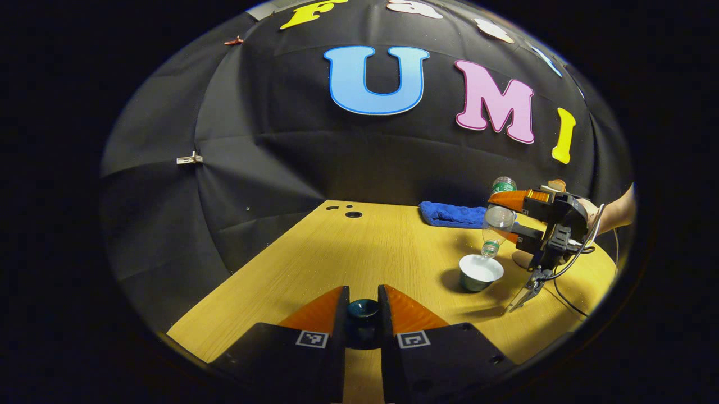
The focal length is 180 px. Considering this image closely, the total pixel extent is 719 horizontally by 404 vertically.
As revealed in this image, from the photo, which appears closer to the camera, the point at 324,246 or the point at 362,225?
the point at 324,246

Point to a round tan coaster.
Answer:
[525, 259]

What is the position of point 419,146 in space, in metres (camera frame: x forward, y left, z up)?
(0.556, -0.184, 0.226)

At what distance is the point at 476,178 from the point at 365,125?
0.451 metres

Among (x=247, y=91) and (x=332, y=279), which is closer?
(x=332, y=279)

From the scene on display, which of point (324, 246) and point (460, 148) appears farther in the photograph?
point (460, 148)

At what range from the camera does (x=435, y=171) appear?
599 millimetres

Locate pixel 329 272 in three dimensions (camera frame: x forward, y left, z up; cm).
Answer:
(29.7, 6.0, -13.3)

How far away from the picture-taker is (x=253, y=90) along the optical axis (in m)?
0.454

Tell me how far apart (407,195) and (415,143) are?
0.744 feet

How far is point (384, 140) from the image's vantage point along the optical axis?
56.4cm

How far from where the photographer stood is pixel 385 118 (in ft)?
1.685

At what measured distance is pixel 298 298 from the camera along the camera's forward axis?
0.223 meters

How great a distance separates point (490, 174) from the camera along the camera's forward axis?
1.827ft

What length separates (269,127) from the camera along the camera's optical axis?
1.817ft

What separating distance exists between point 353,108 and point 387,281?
542 mm

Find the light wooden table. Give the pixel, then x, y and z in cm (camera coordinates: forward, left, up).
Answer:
(349, 252), at (37.8, 3.1, -11.2)

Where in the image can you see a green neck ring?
(491, 243)

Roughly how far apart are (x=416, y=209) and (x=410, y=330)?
0.662 metres

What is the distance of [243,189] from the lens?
1.904 feet

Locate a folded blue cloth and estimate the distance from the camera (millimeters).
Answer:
[454,214], 590 millimeters
